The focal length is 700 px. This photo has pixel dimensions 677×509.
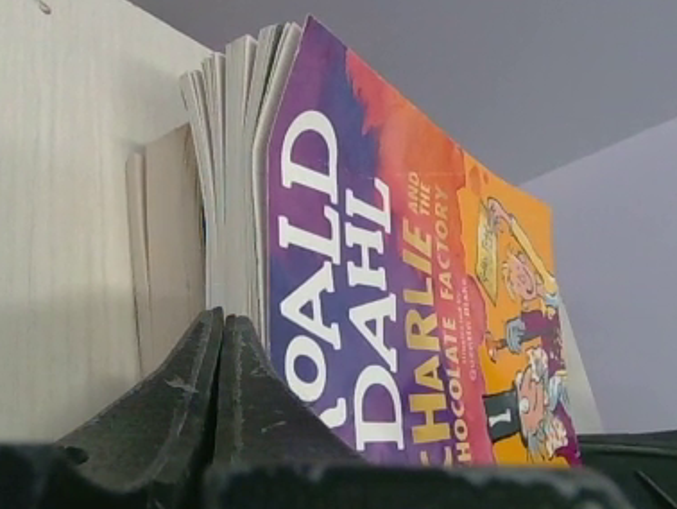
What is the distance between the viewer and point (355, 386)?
177mm

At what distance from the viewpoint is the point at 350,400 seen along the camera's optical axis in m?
0.174

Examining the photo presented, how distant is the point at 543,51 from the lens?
26.70 inches

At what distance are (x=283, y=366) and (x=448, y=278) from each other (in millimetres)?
92

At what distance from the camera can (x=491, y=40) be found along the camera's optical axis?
64.4 centimetres

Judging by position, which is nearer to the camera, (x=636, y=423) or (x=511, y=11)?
(x=511, y=11)

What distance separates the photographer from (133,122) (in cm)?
21.3

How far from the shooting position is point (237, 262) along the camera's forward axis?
0.522ft

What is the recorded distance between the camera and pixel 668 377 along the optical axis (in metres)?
0.834

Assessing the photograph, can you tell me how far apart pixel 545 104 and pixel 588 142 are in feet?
0.459

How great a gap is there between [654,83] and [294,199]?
0.723 meters

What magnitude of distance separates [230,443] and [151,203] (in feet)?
0.410

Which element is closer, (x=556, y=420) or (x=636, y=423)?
(x=556, y=420)

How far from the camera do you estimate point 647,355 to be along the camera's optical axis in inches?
33.42

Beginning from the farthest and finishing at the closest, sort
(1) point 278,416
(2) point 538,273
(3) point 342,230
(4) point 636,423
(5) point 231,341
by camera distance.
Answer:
(4) point 636,423
(2) point 538,273
(3) point 342,230
(5) point 231,341
(1) point 278,416

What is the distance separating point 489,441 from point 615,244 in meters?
0.714

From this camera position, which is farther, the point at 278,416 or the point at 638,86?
the point at 638,86

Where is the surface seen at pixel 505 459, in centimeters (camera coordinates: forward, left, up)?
(24.2, -5.5, -6.8)

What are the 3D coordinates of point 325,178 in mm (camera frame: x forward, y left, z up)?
(179, 4, 19)

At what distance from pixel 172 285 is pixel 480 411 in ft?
0.367

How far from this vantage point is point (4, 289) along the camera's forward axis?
0.155 metres

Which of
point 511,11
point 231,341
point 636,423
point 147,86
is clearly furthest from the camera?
point 636,423

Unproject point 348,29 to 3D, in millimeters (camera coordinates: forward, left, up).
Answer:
(586, -7, 187)
